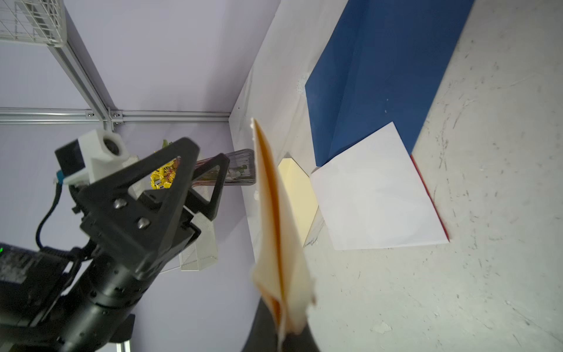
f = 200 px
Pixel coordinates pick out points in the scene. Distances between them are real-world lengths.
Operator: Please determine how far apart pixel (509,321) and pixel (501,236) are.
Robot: roughly 6.6 centimetres
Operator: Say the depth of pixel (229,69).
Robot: roughly 56.0 centimetres
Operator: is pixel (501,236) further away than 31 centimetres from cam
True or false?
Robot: false
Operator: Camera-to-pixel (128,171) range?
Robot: roughly 14.1 centimetres
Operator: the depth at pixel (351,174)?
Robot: roughly 28.2 centimetres
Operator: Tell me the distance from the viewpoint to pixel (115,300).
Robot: roughly 17.2 centimetres
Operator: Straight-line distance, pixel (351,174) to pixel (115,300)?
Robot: roughly 28.9 centimetres
